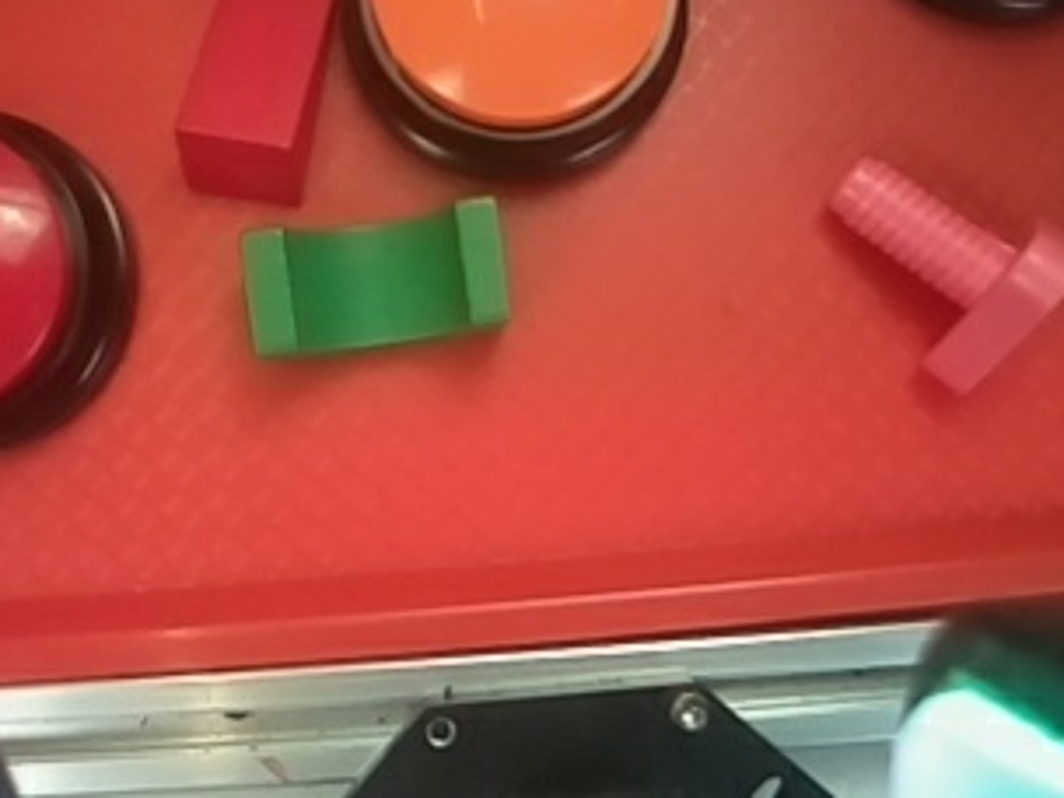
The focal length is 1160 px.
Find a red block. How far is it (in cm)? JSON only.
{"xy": [260, 71], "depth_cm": 28.9}
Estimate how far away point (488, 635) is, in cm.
28.6
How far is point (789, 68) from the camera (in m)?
0.30
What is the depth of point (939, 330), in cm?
30.0
